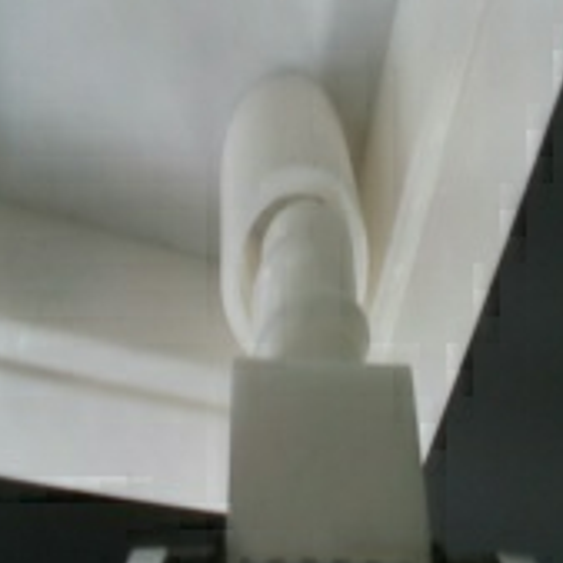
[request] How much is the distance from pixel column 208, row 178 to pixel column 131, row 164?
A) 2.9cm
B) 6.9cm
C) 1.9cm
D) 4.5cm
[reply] C
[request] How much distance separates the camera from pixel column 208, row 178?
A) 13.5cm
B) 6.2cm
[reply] A
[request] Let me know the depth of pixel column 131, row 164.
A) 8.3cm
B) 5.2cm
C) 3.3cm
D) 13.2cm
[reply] D
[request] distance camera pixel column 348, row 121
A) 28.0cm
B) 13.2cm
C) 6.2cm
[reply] B
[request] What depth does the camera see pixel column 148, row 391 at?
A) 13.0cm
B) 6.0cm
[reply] A
